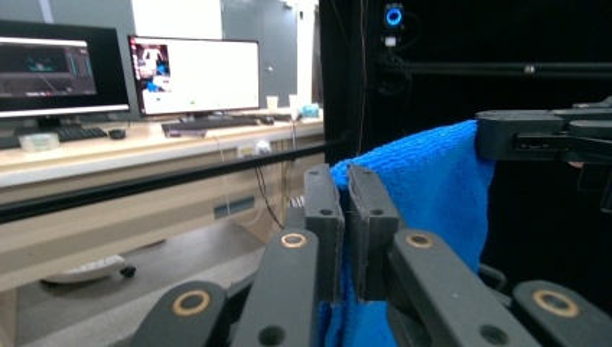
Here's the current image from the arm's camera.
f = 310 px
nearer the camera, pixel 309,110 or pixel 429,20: Pixel 429,20.
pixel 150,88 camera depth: 1.44 meters.
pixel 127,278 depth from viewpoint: 1.55 meters.
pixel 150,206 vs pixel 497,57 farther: Pixel 150,206.
